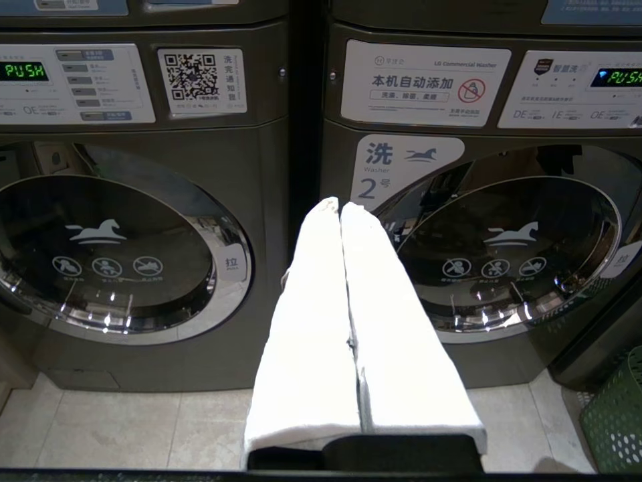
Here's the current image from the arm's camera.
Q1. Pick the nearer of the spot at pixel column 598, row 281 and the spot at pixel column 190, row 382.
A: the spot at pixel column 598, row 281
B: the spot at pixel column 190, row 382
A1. A

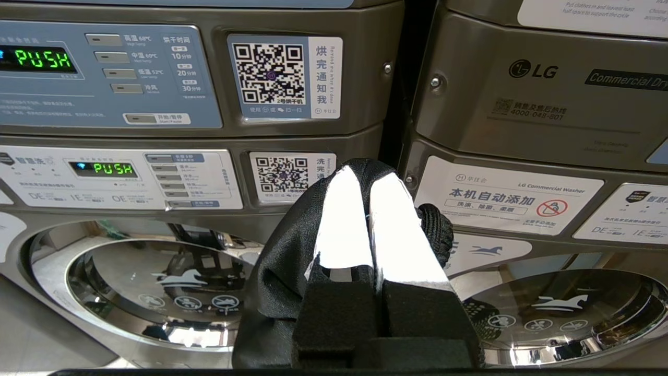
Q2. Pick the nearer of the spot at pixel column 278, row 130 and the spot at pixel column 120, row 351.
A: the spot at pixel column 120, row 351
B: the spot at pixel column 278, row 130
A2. B

